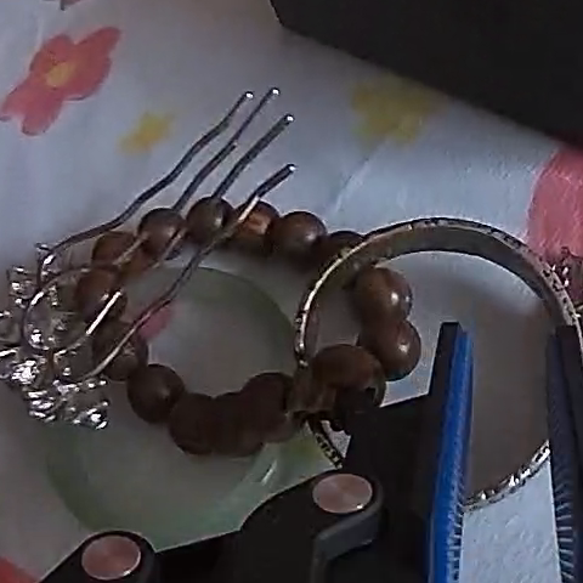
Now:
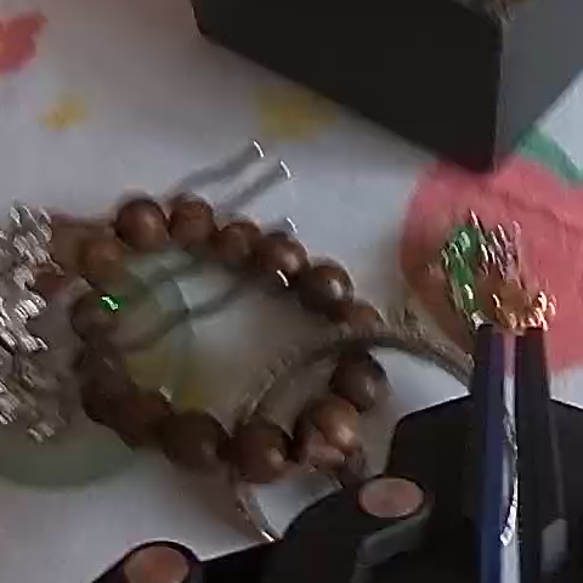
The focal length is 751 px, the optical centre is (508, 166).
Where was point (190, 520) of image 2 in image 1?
hidden
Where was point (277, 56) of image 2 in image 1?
[368, 46]
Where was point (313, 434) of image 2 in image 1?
hidden
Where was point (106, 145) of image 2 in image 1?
[192, 165]
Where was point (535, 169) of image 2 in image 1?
out of view
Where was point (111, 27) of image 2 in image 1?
[188, 32]
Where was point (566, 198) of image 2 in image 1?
out of view
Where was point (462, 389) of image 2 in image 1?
out of view
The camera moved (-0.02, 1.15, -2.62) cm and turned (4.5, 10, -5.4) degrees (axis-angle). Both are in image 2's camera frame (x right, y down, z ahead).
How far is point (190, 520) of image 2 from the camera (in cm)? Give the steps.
In image 1: hidden, so can't triangulate
Depth ~ 13.8 cm
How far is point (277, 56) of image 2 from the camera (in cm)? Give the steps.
In image 1: (368, 46)
Lens distortion: too large to triangulate
Depth ~ 23.0 cm
